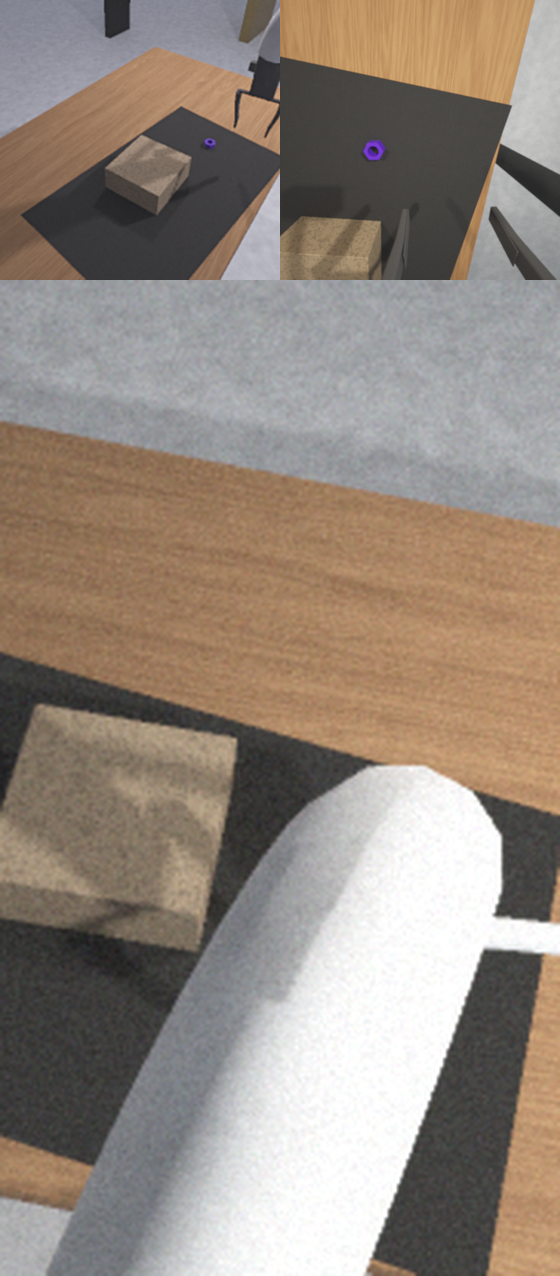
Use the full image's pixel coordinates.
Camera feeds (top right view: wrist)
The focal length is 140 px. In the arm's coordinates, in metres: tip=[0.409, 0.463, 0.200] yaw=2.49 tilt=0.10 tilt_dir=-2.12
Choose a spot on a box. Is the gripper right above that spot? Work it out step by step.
Box: pixel (331, 250)
Where the gripper would land: (436, 162)
Offset right in the picture ≈ -0.155 m
Offset up in the picture ≈ -0.105 m
Picture right, in the arm's axes = (cos(yaw), sin(yaw)) = (cos(2.49), sin(2.49)) = (-0.795, 0.606)
Picture up, in the arm's axes = (-sin(yaw), cos(yaw)) = (-0.606, -0.795)
Move = offset right × picture right + offset up × picture up = -0.155 × (-0.795, 0.606) + (-0.105) × (-0.606, -0.795) = (0.187, -0.010) m
Goal = tip + move = (0.409, 0.463) + (0.187, -0.010) = (0.596, 0.453) m
Length of the move = √(0.187² + (-0.010)²) = 0.187 m
Lined up (within 0.02 m)? 0.187 ≥ 0.02, so no
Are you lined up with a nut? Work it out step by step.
Nut: pixel (370, 153)
Where the gripper would land: (436, 162)
Offset right in the picture ≈ -0.101 m
Offset up in the picture ≈ 0.021 m
Picture right, in the arm's axes = (cos(yaw), sin(yaw)) = (cos(2.49), sin(2.49)) = (-0.795, 0.606)
Picture up, in the arm's axes = (-sin(yaw), cos(yaw)) = (-0.606, -0.795)
Move = offset right × picture right + offset up × picture up = -0.101 × (-0.795, 0.606) + 0.021 × (-0.606, -0.795) = (0.068, -0.078) m
Goal = tip + move = (0.409, 0.463) + (0.068, -0.078) = (0.477, 0.385) m
Length of the move = √(0.068² + (-0.078)²) = 0.103 m
Lined up (within 0.02 m)? 0.103 ≥ 0.02, so no
